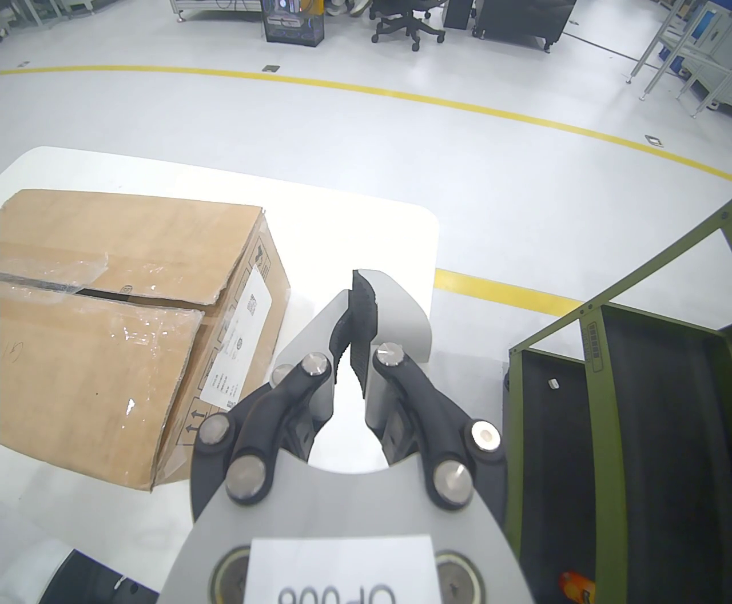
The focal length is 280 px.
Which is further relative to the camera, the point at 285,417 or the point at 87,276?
the point at 87,276

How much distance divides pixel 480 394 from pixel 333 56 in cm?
264.4

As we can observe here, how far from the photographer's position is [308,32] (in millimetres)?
2164

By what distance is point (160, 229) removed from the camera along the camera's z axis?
0.850 ft

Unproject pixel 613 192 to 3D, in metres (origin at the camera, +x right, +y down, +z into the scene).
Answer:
(1.513, -0.597, 1.456)

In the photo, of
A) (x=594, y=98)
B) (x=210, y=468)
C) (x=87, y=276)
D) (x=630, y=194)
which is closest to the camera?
(x=210, y=468)

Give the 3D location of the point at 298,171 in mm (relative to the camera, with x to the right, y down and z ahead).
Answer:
(-288, -665, 1464)

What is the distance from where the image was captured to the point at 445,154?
155.9cm

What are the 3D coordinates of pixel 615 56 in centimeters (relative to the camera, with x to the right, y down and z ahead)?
(276.1, -249.1, 244.8)

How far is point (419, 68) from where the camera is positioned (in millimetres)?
2078

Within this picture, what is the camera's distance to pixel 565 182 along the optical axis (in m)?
1.480

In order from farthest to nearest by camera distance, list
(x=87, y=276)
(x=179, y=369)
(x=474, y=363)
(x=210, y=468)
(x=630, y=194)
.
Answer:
(x=630, y=194) → (x=474, y=363) → (x=87, y=276) → (x=179, y=369) → (x=210, y=468)

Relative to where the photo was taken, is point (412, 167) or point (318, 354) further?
point (412, 167)

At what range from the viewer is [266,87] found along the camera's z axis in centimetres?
188.5

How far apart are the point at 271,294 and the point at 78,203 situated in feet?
0.740

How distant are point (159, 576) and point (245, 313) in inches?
11.31

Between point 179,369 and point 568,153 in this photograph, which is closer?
point 179,369

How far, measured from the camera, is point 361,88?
1900 millimetres

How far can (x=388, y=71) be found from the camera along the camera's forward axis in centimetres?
203.7

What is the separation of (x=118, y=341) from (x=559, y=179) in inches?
78.43

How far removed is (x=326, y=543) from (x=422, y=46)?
10.670 feet

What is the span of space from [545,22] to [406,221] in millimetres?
3362

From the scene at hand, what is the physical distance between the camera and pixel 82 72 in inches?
81.15
